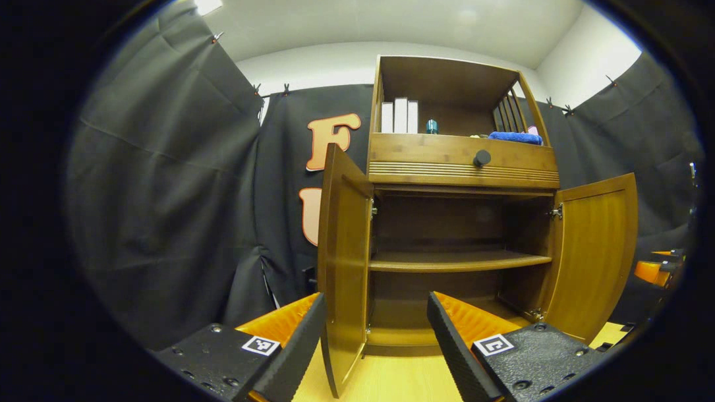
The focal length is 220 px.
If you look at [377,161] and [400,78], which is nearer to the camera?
[377,161]

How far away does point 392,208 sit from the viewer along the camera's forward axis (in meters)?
0.800

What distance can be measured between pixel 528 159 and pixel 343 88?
1056mm

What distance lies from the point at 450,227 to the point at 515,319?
50.6 centimetres

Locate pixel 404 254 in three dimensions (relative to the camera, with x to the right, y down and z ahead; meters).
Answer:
(0.151, 0.203, 0.664)

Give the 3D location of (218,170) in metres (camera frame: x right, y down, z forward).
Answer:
(-0.594, -0.138, 0.747)

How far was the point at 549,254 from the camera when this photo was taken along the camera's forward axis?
41.0 cm

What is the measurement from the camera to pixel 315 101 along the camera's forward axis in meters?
1.080

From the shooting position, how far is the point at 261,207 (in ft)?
3.284

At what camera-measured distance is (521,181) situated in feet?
1.417

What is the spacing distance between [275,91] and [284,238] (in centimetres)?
105.6

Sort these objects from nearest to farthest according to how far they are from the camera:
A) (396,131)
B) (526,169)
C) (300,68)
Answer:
(526,169), (396,131), (300,68)

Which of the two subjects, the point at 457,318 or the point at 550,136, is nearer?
the point at 457,318

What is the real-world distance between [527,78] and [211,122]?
279.1 cm

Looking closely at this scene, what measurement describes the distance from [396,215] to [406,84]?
0.659 m

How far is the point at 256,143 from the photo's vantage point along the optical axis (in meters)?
1.029

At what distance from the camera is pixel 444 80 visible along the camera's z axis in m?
0.716

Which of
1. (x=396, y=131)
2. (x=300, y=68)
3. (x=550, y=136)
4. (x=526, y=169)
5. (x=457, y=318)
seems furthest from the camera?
(x=300, y=68)

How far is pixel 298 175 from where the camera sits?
3.351 ft

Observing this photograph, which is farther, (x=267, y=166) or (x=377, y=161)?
(x=267, y=166)

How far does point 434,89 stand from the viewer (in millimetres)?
792

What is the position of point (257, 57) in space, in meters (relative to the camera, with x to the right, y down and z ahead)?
(-1.276, -1.919, 1.767)

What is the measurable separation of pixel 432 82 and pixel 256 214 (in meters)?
1.098
